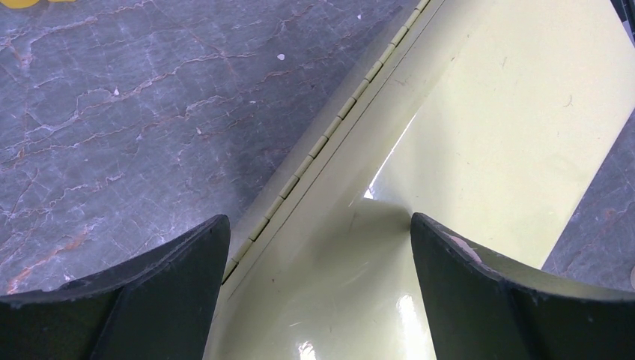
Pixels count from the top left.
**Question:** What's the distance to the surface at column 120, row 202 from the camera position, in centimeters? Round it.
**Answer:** 30

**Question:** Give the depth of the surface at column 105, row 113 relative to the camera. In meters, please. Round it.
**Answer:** 0.29

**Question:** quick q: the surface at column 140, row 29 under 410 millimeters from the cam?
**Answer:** yes

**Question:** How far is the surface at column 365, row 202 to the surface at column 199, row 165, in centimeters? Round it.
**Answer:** 22

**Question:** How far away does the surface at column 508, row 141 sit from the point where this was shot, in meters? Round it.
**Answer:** 0.17

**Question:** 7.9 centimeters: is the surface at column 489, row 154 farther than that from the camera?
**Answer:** yes

